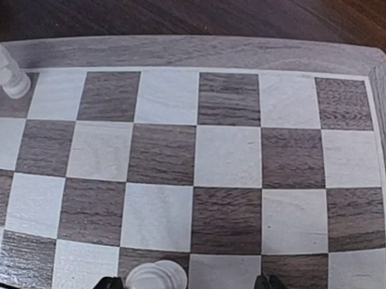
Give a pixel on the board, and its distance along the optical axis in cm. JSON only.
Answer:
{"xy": [226, 154], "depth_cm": 14.6}

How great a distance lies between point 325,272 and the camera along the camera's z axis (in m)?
0.125

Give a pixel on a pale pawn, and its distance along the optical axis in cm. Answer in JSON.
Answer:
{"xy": [153, 284], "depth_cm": 8.2}

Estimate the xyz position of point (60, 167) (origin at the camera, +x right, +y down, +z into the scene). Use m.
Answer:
(-0.064, 0.012, 0.146)

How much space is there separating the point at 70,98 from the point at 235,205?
0.099 meters

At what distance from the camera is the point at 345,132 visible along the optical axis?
148 mm

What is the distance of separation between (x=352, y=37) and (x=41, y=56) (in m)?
0.207

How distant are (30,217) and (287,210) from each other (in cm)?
12.0

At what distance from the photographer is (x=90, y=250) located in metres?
0.133

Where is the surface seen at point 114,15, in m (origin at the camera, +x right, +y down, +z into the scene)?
(-0.055, -0.091, 0.209)

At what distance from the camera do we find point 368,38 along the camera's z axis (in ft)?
0.644

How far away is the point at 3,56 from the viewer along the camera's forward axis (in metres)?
0.133

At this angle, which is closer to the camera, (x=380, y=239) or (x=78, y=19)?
(x=380, y=239)

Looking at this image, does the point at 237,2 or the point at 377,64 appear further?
the point at 237,2

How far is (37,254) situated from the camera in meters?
0.132

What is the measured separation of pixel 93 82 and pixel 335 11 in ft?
0.581

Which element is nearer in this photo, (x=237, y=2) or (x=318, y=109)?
(x=318, y=109)

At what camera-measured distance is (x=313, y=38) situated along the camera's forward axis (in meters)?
0.197

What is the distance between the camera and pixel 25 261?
0.428 ft
